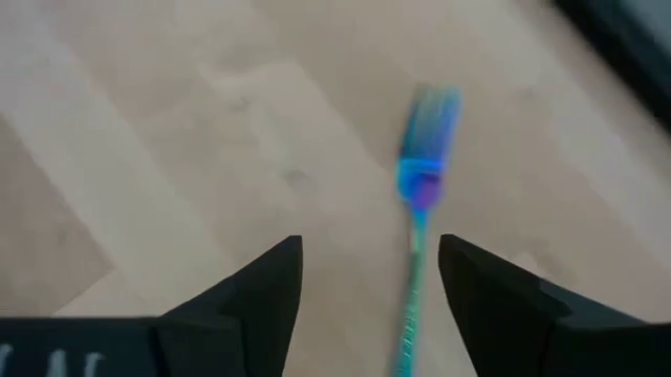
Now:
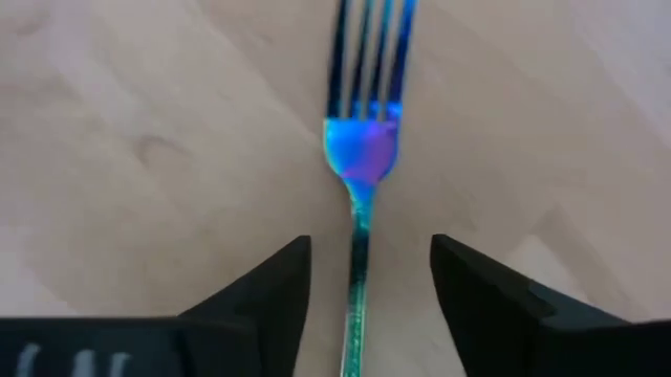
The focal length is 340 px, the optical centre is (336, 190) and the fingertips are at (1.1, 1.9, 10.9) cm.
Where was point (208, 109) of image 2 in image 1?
[328, 157]
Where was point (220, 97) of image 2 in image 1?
[335, 151]
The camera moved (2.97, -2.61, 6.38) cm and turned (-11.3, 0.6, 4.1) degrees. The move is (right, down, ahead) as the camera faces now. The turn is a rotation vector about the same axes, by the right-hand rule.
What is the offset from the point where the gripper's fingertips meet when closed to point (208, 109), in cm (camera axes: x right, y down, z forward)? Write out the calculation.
In image 1: (328, 157)
Lens distortion: small
With the camera's turn undone = (328, 157) rotated by (11.3, -0.6, -4.1) degrees = (319, 88)
Disparity in x = 319 - 208 = 111 px
Pixels from centre = 319 - 336 = -17 px
Depth = (focal length * move right - pixels from centre * move ahead) / disparity = (340 * 2.97 - (-17) * 6.38) / 111 = (1009.8 - (-108.46)) / 111 = 1118.26 / 111 = 10.1 cm
Right of the camera = (x - centre x) * depth / focal length = (208 - 336) * 10.1 / 340 = -3.8 cm
Down from the camera = (y - centre y) * depth / focal length = (109 - 190) * 10.1 / 340 = -2.4 cm
From the fingertips = (right, down, depth) - fingertips = (-3.8, -2.4, 10.1) - (1.1, 1.9, 10.9) = (-4.9, -4.3, -0.8) cm
Would closing now pinch that exact spot? no
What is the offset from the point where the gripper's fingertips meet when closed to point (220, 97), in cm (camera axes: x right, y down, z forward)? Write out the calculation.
In image 1: (335, 151)
Lens distortion: small
With the camera's turn undone = (335, 151) rotated by (11.3, -0.6, -4.1) degrees = (326, 81)
Disparity in x = 326 - 220 = 106 px
Pixels from centre = 326 - 336 = -10 px
Depth = (focal length * move right - pixels from centre * move ahead) / disparity = (340 * 2.97 - (-10) * 6.38) / 106 = (1009.8 - (-63.8)) / 106 = 1073.6 / 106 = 10.1 cm
Right of the camera = (x - centre x) * depth / focal length = (220 - 336) * 10.1 / 340 = -3.4 cm
Down from the camera = (y - centre y) * depth / focal length = (97 - 190) * 10.1 / 340 = -2.8 cm
From the fingertips = (right, down, depth) - fingertips = (-3.4, -2.8, 10.1) - (1.1, 1.9, 10.9) = (-4.5, -4.7, -0.8) cm
Would closing now pinch that exact spot? no
